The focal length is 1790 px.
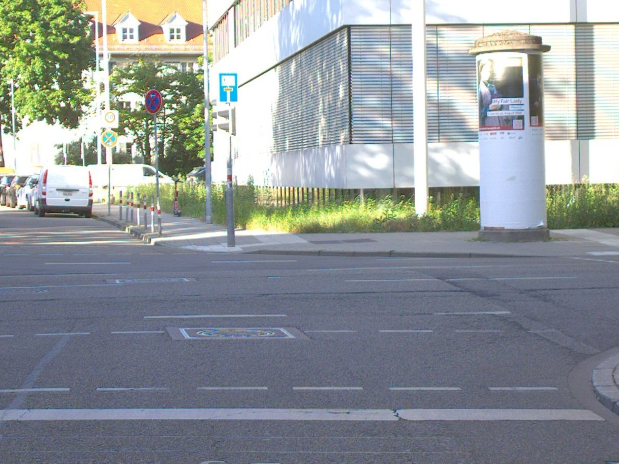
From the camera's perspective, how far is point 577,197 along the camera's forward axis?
1624 inches

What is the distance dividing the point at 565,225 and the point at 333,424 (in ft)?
96.2

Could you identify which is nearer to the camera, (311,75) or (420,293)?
(420,293)

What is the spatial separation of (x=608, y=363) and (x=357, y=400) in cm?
324

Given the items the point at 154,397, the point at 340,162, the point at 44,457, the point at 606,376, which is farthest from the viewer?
the point at 340,162

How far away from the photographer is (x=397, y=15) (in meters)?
46.9

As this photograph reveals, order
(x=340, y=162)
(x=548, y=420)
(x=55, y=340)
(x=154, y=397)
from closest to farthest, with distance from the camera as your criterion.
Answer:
(x=548, y=420)
(x=154, y=397)
(x=55, y=340)
(x=340, y=162)

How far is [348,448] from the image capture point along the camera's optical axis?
33.8 ft

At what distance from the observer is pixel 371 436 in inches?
422

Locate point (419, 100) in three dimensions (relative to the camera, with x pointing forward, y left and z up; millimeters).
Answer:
(47213, -2899, 3432)

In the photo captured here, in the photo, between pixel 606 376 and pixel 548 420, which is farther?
pixel 606 376

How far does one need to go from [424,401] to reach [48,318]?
735cm

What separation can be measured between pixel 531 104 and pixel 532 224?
2399 millimetres

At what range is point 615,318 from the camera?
1844cm

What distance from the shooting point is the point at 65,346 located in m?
15.6

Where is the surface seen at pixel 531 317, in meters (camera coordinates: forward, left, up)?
(18.62, -2.30, -0.88)

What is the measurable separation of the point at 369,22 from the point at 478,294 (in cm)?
2604

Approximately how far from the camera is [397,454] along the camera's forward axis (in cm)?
1006

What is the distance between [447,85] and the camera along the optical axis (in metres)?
47.3

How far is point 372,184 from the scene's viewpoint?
47.0m

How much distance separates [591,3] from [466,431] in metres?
37.8

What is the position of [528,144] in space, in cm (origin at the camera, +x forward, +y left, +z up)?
(3612, -441, 176)

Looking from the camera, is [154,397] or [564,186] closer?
[154,397]
